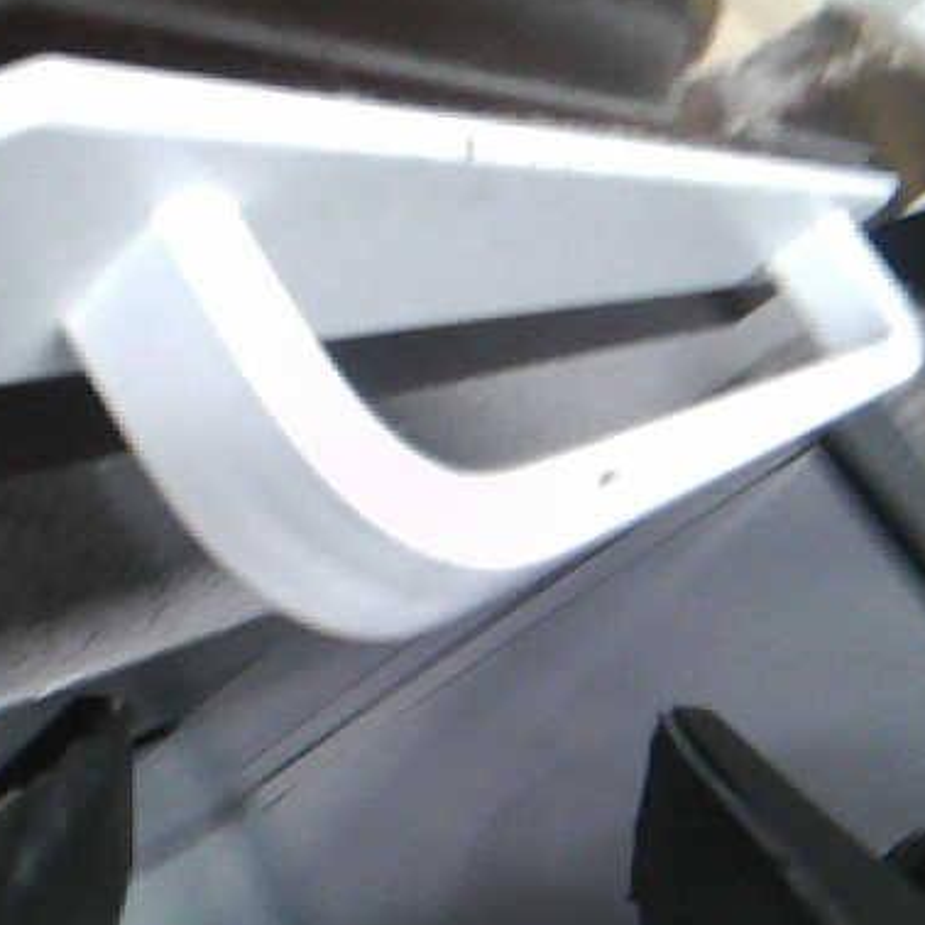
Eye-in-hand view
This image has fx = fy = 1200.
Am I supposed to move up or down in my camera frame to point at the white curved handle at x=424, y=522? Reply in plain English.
Should be up.
